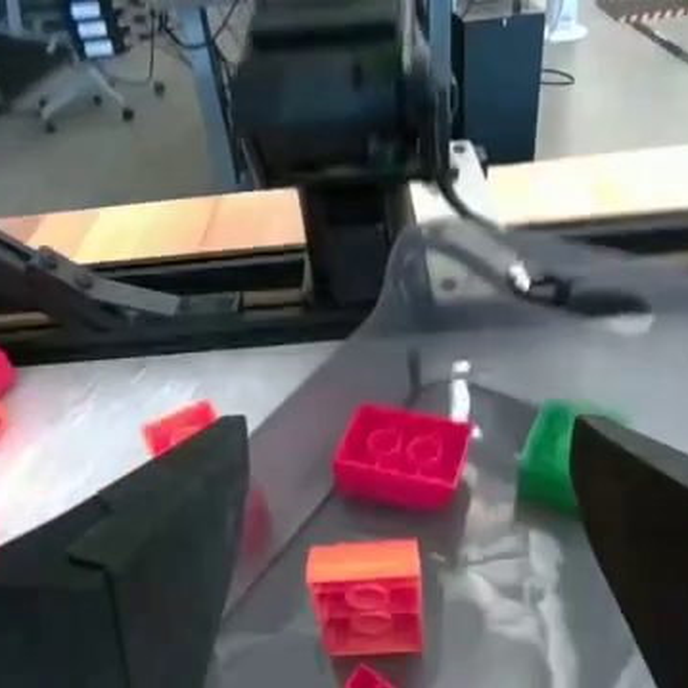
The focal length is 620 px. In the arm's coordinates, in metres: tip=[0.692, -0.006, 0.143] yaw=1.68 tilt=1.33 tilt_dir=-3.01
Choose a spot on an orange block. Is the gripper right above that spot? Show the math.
Orange block: at (365, 585)
Where the gripper would land: below the picture
Error right in the picture: about -0.013 m
Error up in the picture: about 0.026 m
Picture right, in the arm's axes = (cos(yaw), sin(yaw)) = (cos(1.68), sin(1.68)) = (-0.109, 0.994)
Picture up, in the arm's axes = (-sin(yaw), cos(yaw)) = (-0.994, -0.109)
Move = error right * picture right + error up * picture up = -0.013 * (-0.109, 0.994) + 0.026 * (-0.994, -0.109) = (-0.024, -0.016) m
Target = tip + move = (0.692, -0.006) + (-0.024, -0.016) = (0.668, -0.022) m
Length of the move = sqrt((-0.024)^2 + (-0.016)^2) = 0.029 m
Lined up (within 0.02 m)? 0.029 >= 0.02, so no
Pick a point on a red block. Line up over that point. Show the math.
Red block: at (403, 457)
Where the gripper would land: below the picture
Error right in the picture: about 0.002 m
Error up in the picture: about 0.091 m
Picture right, in the arm's axes = (cos(yaw), sin(yaw)) = (cos(1.68), sin(1.68)) = (-0.109, 0.994)
Picture up, in the arm's axes = (-sin(yaw), cos(yaw)) = (-0.994, -0.109)
Move = error right * picture right + error up * picture up = 0.002 * (-0.109, 0.994) + 0.091 * (-0.994, -0.109) = (-0.091, -0.008) m
Target = tip + move = (0.692, -0.006) + (-0.091, -0.008) = (0.601, -0.014) m
Length of the move = sqrt((-0.091)^2 + (-0.008)^2) = 0.091 m
Already lined up (within 0.02 m)? 0.091 >= 0.02, so no
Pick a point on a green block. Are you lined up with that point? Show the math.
Green block: at (552, 453)
Where the gripper would land: below the picture
Error right in the picture: about 0.059 m
Error up in the picture: about 0.091 m
Picture right, in the arm's axes = (cos(yaw), sin(yaw)) = (cos(1.68), sin(1.68)) = (-0.109, 0.994)
Picture up, in the arm's axes = (-sin(yaw), cos(yaw)) = (-0.994, -0.109)
Move = error right * picture right + error up * picture up = 0.059 * (-0.109, 0.994) + 0.091 * (-0.994, -0.109) = (-0.097, 0.049) m
Target = tip + move = (0.692, -0.006) + (-0.097, 0.049) = (0.595, 0.043) m
Length of the move = sqrt((-0.097)^2 + 0.049^2) = 0.109 m
Lined up (within 0.02 m)? 0.109 >= 0.02, so no
